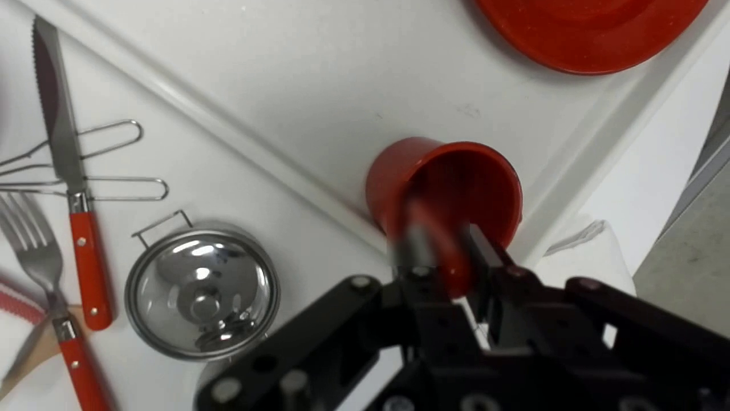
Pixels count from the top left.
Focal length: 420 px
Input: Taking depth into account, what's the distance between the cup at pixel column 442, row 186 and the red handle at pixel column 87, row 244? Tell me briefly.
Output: Best guess: 0.250 meters.
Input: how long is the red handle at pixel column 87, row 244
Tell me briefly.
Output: Probably 0.082 meters.
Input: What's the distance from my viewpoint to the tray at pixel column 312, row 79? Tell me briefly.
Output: Maybe 0.292 meters.
